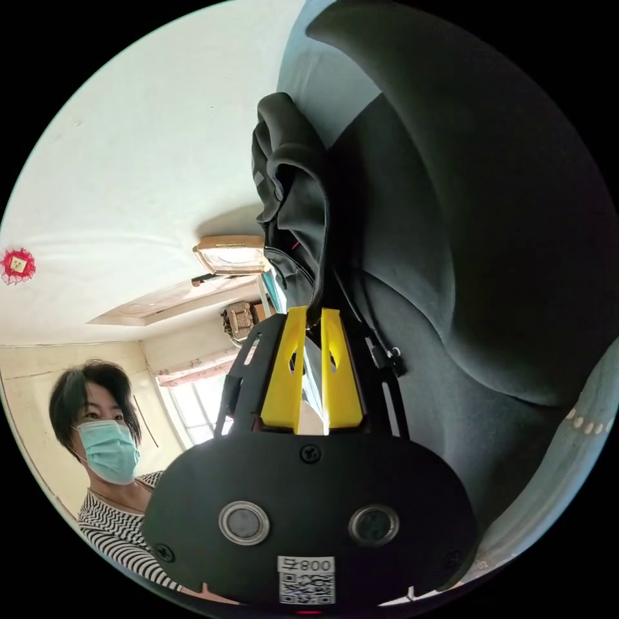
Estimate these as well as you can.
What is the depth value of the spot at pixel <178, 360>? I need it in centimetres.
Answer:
224.8 cm.
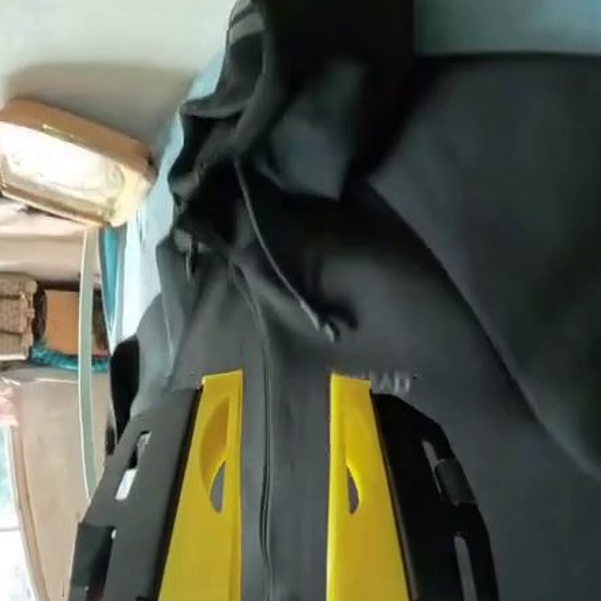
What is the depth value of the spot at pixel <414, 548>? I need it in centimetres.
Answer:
6.1 cm.
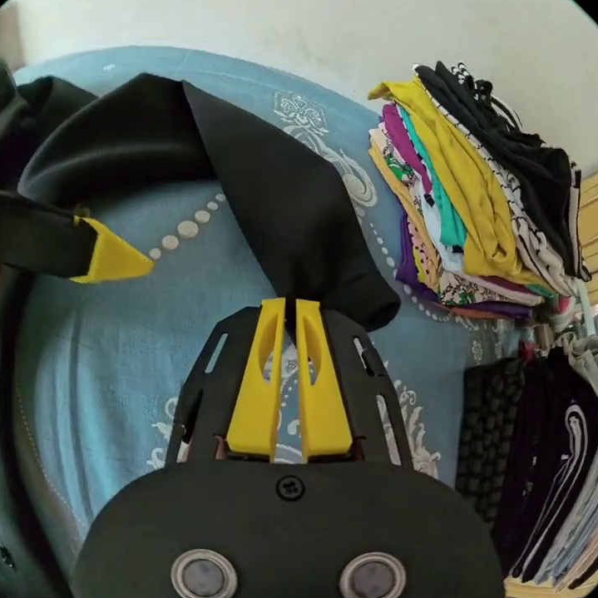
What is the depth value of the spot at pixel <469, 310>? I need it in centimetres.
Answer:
24.2 cm.
